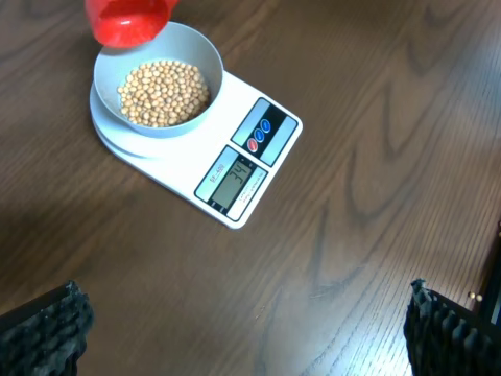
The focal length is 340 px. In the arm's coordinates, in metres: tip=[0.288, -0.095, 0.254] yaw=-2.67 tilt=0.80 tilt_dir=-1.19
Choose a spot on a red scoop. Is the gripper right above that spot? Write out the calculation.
Red scoop: pixel (128, 21)
Going straight down, the gripper lands at: (224, 308)
Error right in the image ≈ -0.091 m
Error up in the image ≈ 0.223 m
Image right, in the arm's axes = (cos(yaw), sin(yaw)) = (cos(-2.67), sin(-2.67)) = (-0.891, -0.454)
Image up, in the arm's axes = (-sin(yaw), cos(yaw)) = (0.454, -0.891)
Move = error right × image right + error up × image up = -0.091 × (-0.891, -0.454) + 0.223 × (0.454, -0.891) = (0.182, -0.157) m
Goal = tip + move = (0.288, -0.095) + (0.182, -0.157) = (0.470, -0.252) m
Length of the move = √(0.182² + (-0.157)²) = 0.240 m
Lined up (within 0.02 m)? 0.240 ≥ 0.02, so no
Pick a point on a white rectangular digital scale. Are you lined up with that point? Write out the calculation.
White rectangular digital scale: pixel (214, 165)
Going straight down, the gripper lands at: (224, 308)
Error right in the image ≈ -0.017 m
Error up in the image ≈ 0.143 m
Image right, in the arm's axes = (cos(yaw), sin(yaw)) = (cos(-2.67), sin(-2.67)) = (-0.891, -0.454)
Image up, in the arm's axes = (-sin(yaw), cos(yaw)) = (0.454, -0.891)
Move = error right × image right + error up × image up = -0.017 × (-0.891, -0.454) + 0.143 × (0.454, -0.891) = (0.080, -0.120) m
Goal = tip + move = (0.288, -0.095) + (0.080, -0.120) = (0.368, -0.215) m
Length of the move = √(0.080² + (-0.120)²) = 0.144 m
Lined up (within 0.02 m)? 0.144 ≥ 0.02, so no
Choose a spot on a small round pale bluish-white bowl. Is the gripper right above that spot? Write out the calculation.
Small round pale bluish-white bowl: pixel (180, 43)
Going straight down, the gripper lands at: (224, 308)
Error right in the image ≈ -0.058 m
Error up in the image ≈ 0.259 m
Image right, in the arm's axes = (cos(yaw), sin(yaw)) = (cos(-2.67), sin(-2.67)) = (-0.891, -0.454)
Image up, in the arm's axes = (-sin(yaw), cos(yaw)) = (0.454, -0.891)
Move = error right × image right + error up × image up = -0.058 × (-0.891, -0.454) + 0.259 × (0.454, -0.891) = (0.169, -0.204) m
Goal = tip + move = (0.288, -0.095) + (0.169, -0.204) = (0.457, -0.299) m
Length of the move = √(0.169² + (-0.204)²) = 0.265 m
Lined up (within 0.02 m)? 0.265 ≥ 0.02, so no
